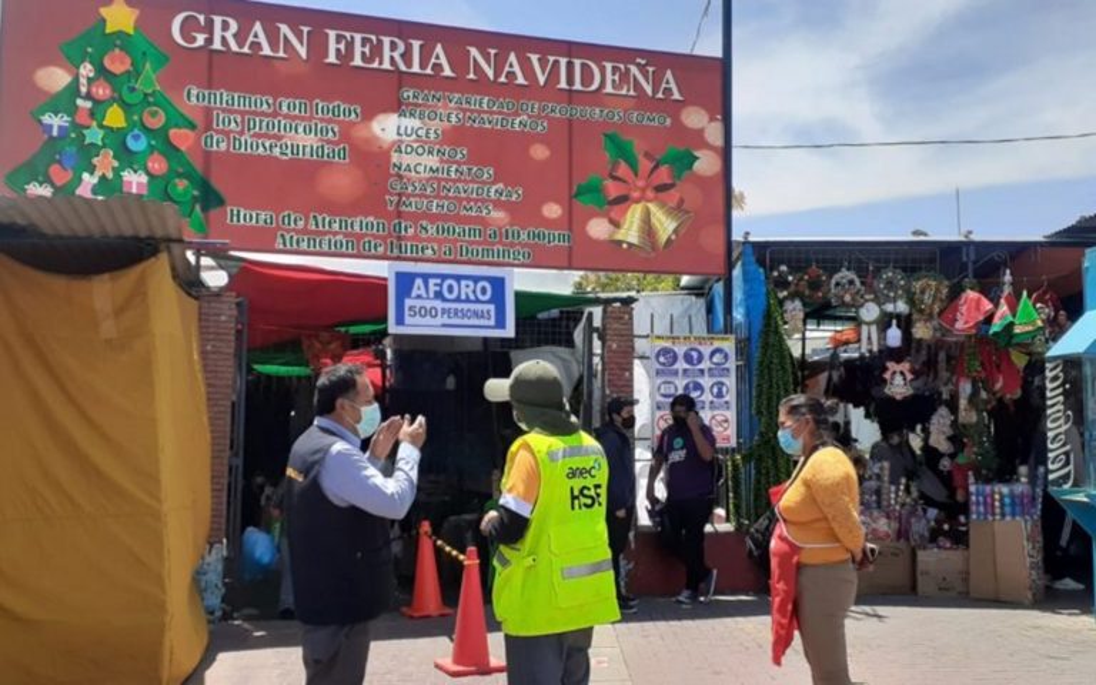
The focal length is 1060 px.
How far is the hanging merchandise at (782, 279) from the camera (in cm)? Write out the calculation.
Edge pixels: (782, 264), (782, 299)
Real size ≈ 37.0 cm
Size in pixels = 299 - 264 = 35 px
Distance = focal length * real size / size in pixels = 1060 * 37.0 / 35 = 1120.6 cm
